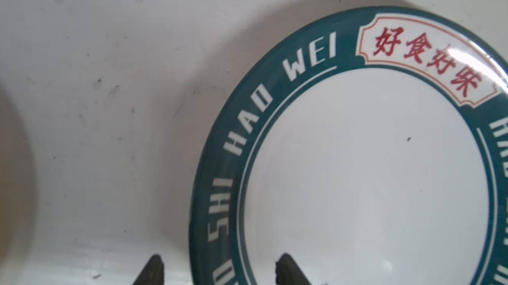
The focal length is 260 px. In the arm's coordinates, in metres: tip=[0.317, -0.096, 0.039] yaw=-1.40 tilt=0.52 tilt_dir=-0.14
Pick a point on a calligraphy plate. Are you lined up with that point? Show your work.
Calligraphy plate: pixel (376, 165)
Spot straight below the gripper: (213, 248)
Gap right in the picture ≈ 0.086 m
Gap up in the picture ≈ 0.029 m
Picture right, in the arm's axes = (cos(yaw), sin(yaw)) = (cos(-1.40), sin(-1.40)) = (0.170, -0.985)
Picture up, in the arm's axes = (-sin(yaw), cos(yaw)) = (0.985, 0.170)
Move = gap right × picture right + gap up × picture up = 0.086 × (0.170, -0.985) + 0.029 × (0.985, 0.170) = (0.043, -0.080) m
Goal = tip + move = (0.317, -0.096) + (0.043, -0.080) = (0.360, -0.176) m
Distance to move = √(0.043² + (-0.080)²) = 0.091 m
Lined up (within 0.02 m)? 0.091 ≥ 0.02, so no
